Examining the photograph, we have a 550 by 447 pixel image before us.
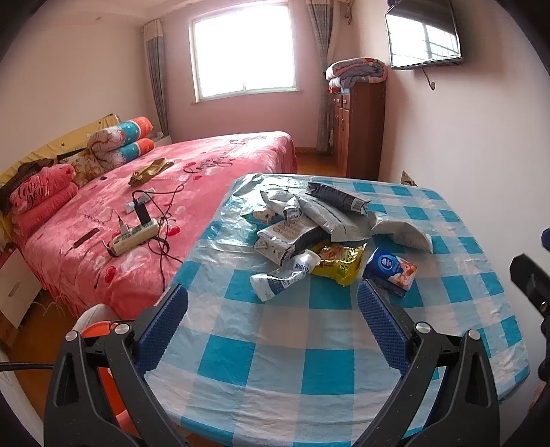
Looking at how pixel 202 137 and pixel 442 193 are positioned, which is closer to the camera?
pixel 442 193

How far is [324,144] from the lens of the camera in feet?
8.345

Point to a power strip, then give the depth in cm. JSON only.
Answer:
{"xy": [136, 237], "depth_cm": 54.3}

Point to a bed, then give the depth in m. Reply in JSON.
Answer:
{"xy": [123, 186], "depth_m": 1.036}

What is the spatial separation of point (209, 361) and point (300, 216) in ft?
0.922

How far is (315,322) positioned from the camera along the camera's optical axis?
0.234 meters

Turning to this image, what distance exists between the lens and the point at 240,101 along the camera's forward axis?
8.040 ft

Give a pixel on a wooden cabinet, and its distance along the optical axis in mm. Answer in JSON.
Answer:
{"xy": [361, 130], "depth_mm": 1484}

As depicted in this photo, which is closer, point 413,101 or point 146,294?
point 146,294

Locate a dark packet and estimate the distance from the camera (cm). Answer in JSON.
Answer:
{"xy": [338, 198], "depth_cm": 39.2}

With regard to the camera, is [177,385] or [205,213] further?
[205,213]

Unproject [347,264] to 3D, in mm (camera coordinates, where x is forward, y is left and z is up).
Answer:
(256, -98, -52)

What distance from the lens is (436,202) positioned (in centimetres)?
44.8

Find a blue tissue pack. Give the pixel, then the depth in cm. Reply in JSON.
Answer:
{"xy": [390, 272], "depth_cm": 25.4}

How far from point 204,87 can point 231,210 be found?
2.925 meters

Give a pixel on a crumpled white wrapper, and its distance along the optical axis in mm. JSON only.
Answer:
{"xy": [281, 279], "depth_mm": 250}

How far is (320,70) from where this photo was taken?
6.727ft

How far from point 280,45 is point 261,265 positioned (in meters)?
2.876

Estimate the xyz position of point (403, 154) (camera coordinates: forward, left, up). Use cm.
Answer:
(114.6, -87.2, 46.4)

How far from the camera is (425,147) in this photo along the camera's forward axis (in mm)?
858

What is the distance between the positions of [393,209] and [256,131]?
258.5 centimetres

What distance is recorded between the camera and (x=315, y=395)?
158mm

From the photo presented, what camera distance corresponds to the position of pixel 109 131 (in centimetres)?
135.5
